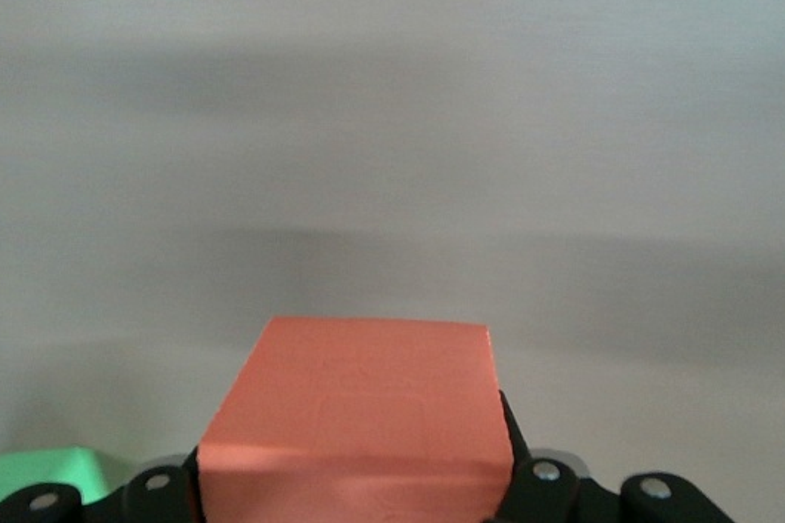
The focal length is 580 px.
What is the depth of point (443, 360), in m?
0.16
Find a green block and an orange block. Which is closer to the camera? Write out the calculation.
Green block: at (92, 470), depth: about 33.3 cm
Orange block: at (354, 440), depth: about 12.4 cm
Depths: 12.4 < 33.3
Closer to the camera: orange block
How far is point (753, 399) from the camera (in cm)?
29.6
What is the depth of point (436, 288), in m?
0.29
